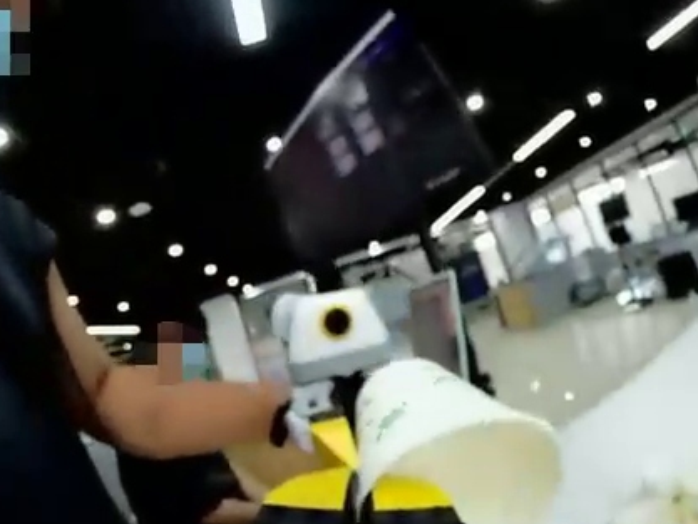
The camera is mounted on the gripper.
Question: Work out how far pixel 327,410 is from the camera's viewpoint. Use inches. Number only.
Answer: 7.7

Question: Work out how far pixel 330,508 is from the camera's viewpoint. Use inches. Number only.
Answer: 2.9

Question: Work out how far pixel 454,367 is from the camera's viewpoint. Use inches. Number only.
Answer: 23.6

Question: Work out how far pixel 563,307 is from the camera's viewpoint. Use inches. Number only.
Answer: 175.0

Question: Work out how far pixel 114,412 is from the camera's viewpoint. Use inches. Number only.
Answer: 12.0

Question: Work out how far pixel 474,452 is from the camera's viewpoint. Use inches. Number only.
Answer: 3.3

